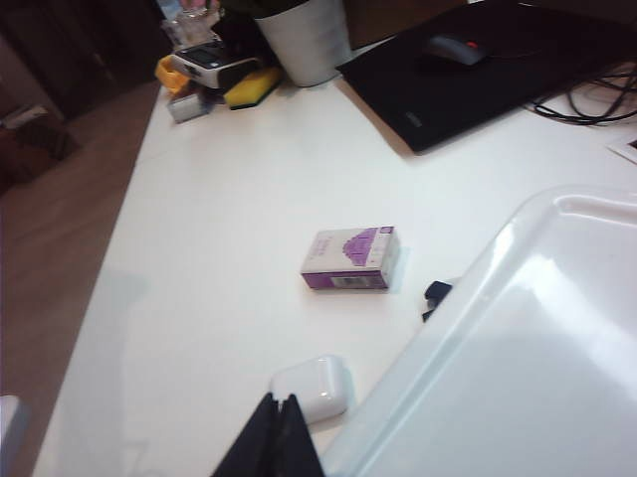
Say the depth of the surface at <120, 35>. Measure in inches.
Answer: 188.9 inches
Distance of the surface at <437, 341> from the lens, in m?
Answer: 0.298 meters
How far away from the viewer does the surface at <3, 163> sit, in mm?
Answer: 3752 millimeters
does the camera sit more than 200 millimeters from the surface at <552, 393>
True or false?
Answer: true
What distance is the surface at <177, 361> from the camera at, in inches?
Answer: 15.7 inches
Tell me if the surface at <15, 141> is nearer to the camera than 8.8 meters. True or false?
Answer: true
